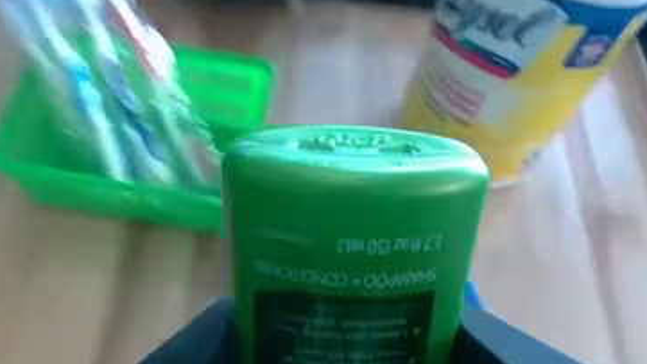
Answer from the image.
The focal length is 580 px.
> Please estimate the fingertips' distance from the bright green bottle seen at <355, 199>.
4 centimetres
